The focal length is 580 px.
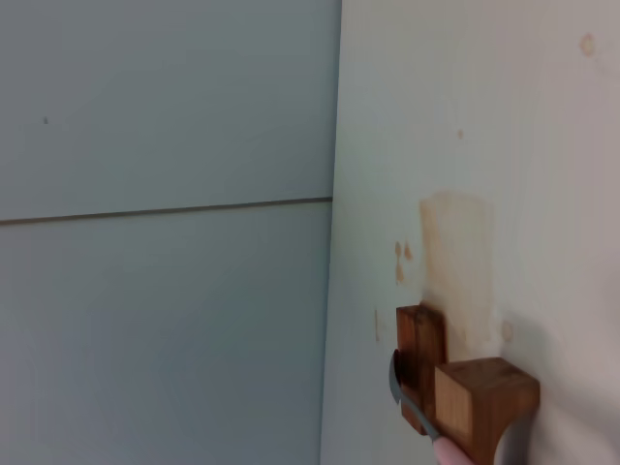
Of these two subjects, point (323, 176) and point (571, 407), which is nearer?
point (571, 407)

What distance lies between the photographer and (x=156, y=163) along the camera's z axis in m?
0.486

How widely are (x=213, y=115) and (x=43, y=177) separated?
0.142 m

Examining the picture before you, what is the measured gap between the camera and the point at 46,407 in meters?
0.524

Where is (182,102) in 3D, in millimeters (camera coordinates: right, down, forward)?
(-109, -107, 478)

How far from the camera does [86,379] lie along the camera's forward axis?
0.526 meters

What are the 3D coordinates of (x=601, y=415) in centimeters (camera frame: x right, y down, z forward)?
(9.2, 5.9, 19.1)

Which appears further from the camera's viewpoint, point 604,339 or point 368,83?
point 368,83

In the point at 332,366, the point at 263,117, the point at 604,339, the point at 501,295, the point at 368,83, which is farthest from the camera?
the point at 332,366

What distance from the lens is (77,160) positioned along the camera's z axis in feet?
1.541

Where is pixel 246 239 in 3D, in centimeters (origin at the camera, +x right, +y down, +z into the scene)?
(-6.3, 0.5, 52.8)

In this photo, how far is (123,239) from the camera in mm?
499

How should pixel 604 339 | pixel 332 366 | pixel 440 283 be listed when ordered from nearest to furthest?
pixel 604 339 → pixel 440 283 → pixel 332 366

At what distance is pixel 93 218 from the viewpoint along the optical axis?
1.598 feet

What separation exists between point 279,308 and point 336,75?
220mm

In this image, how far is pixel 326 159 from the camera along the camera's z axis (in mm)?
525

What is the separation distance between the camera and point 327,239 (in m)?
0.548

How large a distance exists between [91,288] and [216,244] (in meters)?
0.110

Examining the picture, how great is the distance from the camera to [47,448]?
53.6 centimetres

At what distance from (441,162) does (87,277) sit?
0.335 m

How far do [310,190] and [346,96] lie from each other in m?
0.099

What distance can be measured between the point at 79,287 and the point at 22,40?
199 millimetres

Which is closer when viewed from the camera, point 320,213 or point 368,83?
point 368,83
